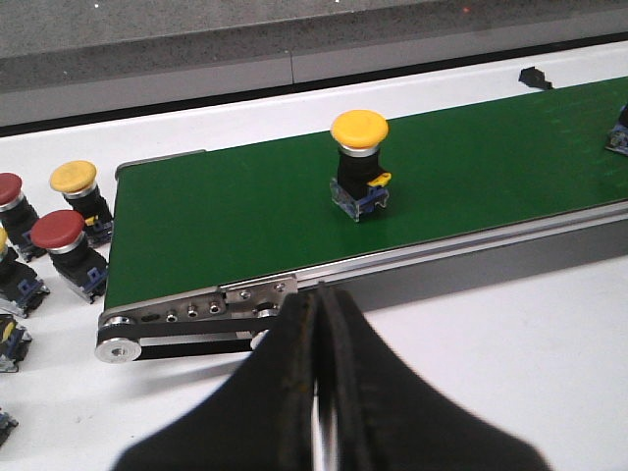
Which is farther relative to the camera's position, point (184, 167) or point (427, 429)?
point (184, 167)

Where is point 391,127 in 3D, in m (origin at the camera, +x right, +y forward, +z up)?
(0.069, 0.438, 0.079)

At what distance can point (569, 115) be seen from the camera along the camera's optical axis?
0.433m

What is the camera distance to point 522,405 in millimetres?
327

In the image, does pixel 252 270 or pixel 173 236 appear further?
pixel 173 236

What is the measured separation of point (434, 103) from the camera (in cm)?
57.6

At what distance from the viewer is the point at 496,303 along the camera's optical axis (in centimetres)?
38.3

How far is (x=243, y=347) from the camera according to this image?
341 mm

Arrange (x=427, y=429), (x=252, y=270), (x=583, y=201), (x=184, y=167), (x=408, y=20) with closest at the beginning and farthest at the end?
1. (x=427, y=429)
2. (x=252, y=270)
3. (x=583, y=201)
4. (x=184, y=167)
5. (x=408, y=20)

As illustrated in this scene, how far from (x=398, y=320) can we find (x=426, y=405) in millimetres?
317

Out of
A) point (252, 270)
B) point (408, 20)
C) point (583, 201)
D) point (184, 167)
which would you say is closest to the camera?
point (252, 270)

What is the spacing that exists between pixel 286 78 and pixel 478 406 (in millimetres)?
432

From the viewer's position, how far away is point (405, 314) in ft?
1.252

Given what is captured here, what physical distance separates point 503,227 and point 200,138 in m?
0.353

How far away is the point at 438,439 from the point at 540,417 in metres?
0.310

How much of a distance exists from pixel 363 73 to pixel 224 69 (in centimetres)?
17.5

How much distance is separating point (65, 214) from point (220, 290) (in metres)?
0.149

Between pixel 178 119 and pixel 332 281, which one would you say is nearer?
pixel 332 281

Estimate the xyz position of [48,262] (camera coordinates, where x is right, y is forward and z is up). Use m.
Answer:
(-0.242, 0.441, -0.044)

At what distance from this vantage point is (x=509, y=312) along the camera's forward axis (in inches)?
14.84

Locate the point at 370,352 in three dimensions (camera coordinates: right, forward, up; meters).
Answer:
(0.010, 0.087, -0.025)

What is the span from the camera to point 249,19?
548 millimetres

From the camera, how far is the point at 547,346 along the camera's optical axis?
35.6cm
